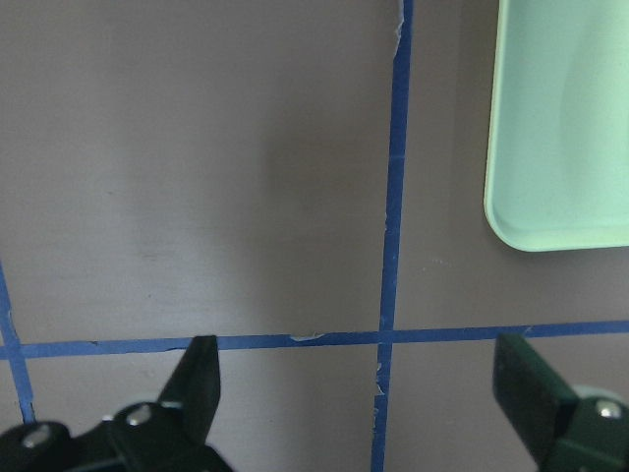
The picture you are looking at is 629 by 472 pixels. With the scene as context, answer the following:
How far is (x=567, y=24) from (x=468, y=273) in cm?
15.6

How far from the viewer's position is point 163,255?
28.0 cm

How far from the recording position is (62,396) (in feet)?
0.994

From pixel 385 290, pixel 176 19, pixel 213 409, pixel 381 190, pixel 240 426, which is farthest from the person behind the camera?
pixel 240 426

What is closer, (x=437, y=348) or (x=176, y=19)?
(x=176, y=19)

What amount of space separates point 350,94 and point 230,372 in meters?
0.193

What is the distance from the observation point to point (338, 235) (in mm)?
285

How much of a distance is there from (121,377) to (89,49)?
20.1 cm

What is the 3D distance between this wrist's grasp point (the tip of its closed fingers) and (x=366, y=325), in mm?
149

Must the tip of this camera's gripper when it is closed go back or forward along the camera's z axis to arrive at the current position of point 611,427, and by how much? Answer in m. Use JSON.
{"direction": "back", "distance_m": 0.067}

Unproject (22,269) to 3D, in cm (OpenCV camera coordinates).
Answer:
(-18.0, 2.1, 27.5)

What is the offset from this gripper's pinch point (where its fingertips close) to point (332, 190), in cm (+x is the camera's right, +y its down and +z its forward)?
(-0.5, -6.5, 11.7)

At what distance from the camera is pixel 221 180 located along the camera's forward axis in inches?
10.60

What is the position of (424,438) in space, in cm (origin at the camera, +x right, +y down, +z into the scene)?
(7.5, 15.0, 33.8)

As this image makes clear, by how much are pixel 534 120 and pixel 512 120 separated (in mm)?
13

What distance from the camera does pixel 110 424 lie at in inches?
3.81

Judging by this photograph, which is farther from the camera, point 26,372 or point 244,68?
point 26,372

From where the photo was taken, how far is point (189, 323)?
294 mm

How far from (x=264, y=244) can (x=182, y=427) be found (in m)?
0.180

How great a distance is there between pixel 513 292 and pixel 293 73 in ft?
0.655

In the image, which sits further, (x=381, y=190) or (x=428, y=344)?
(x=428, y=344)

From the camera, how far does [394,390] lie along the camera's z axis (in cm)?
32.3

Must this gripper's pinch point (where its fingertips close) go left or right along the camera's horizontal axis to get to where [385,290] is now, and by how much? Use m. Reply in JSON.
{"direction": "right", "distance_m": 0.030}

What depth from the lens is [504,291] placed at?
0.307 meters

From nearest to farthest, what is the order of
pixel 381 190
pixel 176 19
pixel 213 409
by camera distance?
pixel 213 409 < pixel 176 19 < pixel 381 190

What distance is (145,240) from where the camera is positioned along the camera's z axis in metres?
0.276

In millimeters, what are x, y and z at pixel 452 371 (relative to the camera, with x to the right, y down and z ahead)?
(91, 96, 322)
